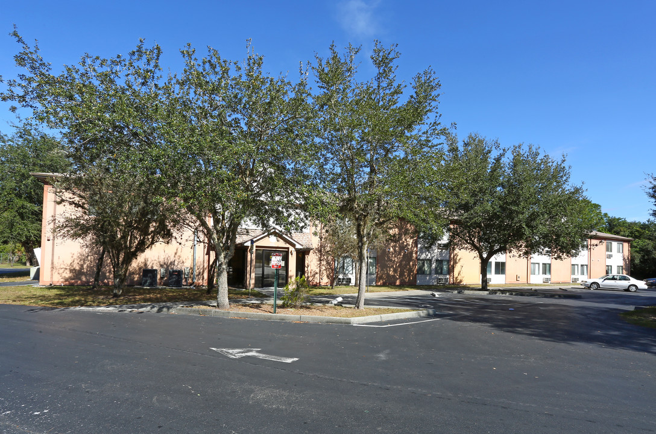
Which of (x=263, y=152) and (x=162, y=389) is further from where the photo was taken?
(x=263, y=152)

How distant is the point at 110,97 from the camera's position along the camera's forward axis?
43.4 ft

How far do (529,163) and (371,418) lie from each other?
28.0 metres

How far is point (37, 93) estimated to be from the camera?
13.0 metres

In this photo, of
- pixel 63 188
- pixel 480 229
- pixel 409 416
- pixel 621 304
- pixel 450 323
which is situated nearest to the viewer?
pixel 409 416

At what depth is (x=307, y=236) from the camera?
2944 cm

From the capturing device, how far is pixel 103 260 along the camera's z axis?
81.5 ft

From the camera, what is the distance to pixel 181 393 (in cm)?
554

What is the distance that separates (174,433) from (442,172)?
1316cm

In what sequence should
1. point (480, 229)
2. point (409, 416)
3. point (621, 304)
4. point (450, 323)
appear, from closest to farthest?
point (409, 416) → point (450, 323) → point (621, 304) → point (480, 229)

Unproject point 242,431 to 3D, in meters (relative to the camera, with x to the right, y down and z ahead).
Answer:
(-0.89, 2.22, 4.32)

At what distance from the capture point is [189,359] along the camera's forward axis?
752cm

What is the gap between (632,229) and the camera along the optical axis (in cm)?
7119

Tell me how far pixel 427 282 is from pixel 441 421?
110 feet

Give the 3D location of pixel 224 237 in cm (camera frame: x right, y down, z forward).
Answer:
(-460, 93, 1853)

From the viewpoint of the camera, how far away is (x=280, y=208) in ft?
53.8

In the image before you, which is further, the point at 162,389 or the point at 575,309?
the point at 575,309

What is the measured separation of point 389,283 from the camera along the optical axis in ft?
113

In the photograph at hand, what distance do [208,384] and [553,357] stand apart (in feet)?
22.4

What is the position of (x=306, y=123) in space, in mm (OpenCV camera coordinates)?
(-760, -3307, 14773)

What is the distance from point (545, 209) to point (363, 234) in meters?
17.2

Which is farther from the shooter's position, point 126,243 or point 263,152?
point 126,243

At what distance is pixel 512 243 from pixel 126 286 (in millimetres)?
26425
